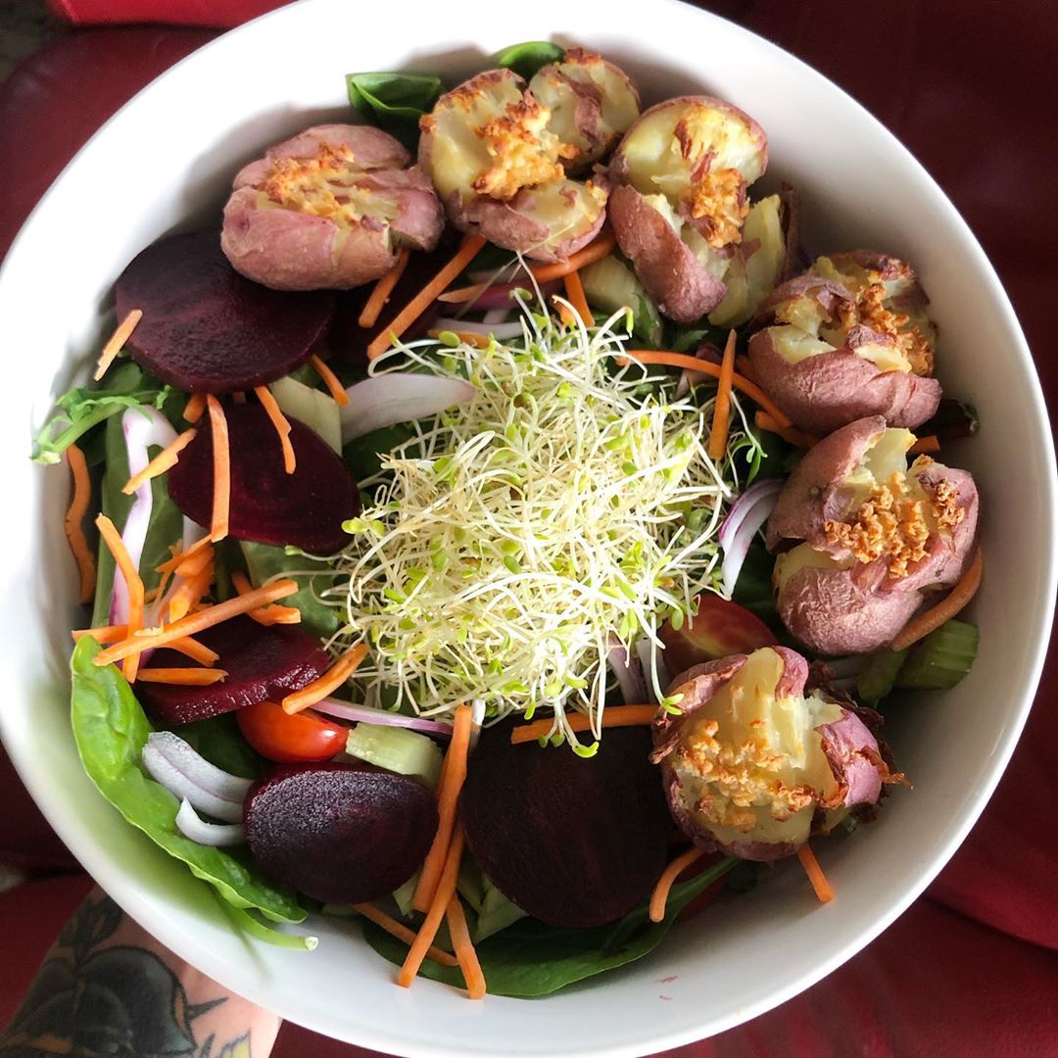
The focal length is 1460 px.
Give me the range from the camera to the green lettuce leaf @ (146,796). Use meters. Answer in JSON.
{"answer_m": 0.333}
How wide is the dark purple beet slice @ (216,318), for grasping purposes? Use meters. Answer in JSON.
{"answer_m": 0.050}
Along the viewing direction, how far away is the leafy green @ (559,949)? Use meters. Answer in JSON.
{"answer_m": 0.359}
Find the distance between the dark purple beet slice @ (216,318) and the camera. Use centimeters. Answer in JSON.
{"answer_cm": 35.6}
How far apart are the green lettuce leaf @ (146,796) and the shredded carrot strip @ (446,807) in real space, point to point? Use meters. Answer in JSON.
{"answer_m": 0.070}
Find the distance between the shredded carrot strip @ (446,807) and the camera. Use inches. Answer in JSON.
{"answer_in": 13.9}
